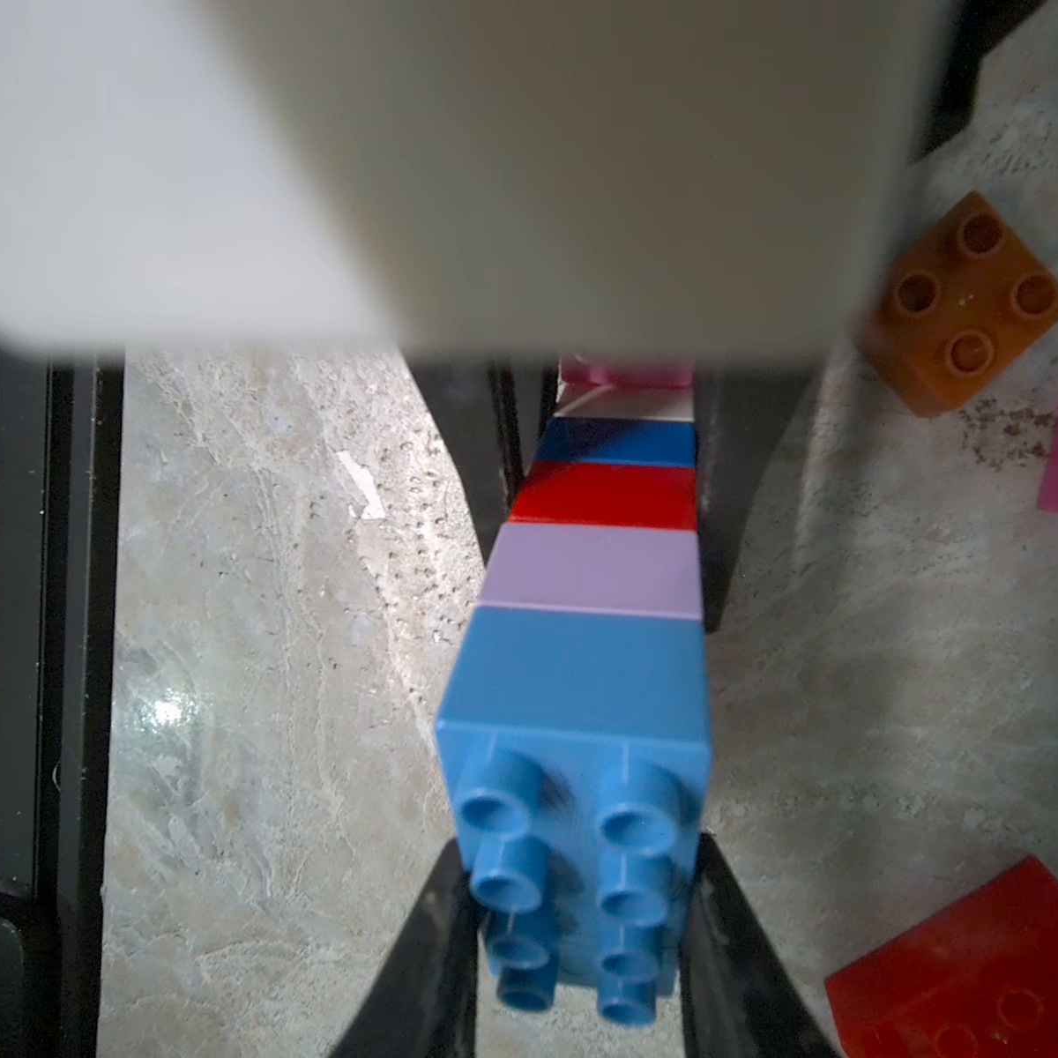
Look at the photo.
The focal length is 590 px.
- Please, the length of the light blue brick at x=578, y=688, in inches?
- Around 2.1 in long.
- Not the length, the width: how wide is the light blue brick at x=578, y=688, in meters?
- 0.030 m wide.
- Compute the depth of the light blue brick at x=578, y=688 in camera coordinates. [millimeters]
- The depth is 73 mm.
